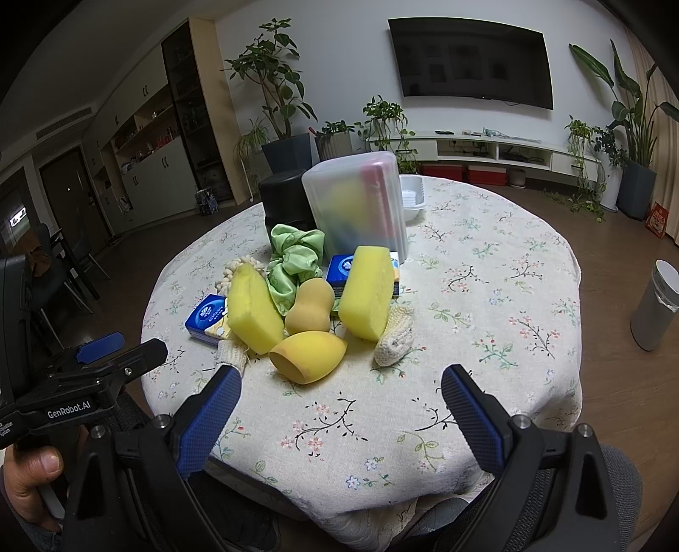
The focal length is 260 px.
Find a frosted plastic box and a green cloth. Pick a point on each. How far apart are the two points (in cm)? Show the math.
Frosted plastic box: pixel (352, 192), depth ≈ 25.4 cm
Green cloth: pixel (298, 252), depth ≈ 24.7 cm
Gap across the image ≈ 8.3 cm
Depth gap = 25.4 - 24.7 = 0.7 cm
Distance = sqrt(gap across the image^2 + depth gap^2) = sqrt(8.3^2 + 0.7^2) = 8.3 cm
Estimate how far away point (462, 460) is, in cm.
12.8
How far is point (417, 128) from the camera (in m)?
1.755
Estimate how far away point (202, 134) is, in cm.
198.6
